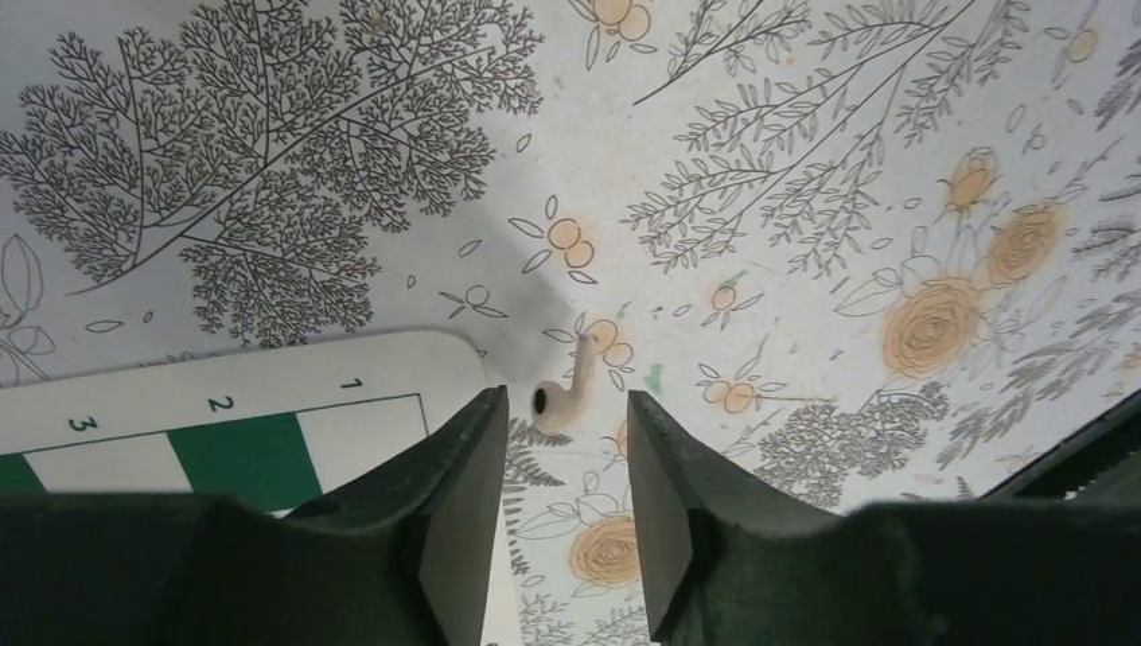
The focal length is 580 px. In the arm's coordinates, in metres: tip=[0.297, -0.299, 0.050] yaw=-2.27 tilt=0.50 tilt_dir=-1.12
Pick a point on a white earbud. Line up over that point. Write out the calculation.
White earbud: at (556, 403)
Where the gripper would land: (540, 339)
Error right in the picture ≈ 0.005 m
Error up in the picture ≈ -0.025 m
Picture right, in the arm's axes = (cos(yaw), sin(yaw)) = (cos(-2.27), sin(-2.27)) = (-0.644, -0.765)
Picture up, in the arm's axes = (-sin(yaw), cos(yaw)) = (0.765, -0.644)
Move = error right * picture right + error up * picture up = 0.005 * (-0.644, -0.765) + (-0.025) * (0.765, -0.644) = (-0.022, 0.012) m
Goal = tip + move = (0.297, -0.299) + (-0.022, 0.012) = (0.275, -0.287) m
Length of the move = sqrt((-0.022)^2 + 0.012^2) = 0.025 m
Lined up before the move (within 0.02 m)? 0.025 >= 0.02, so no
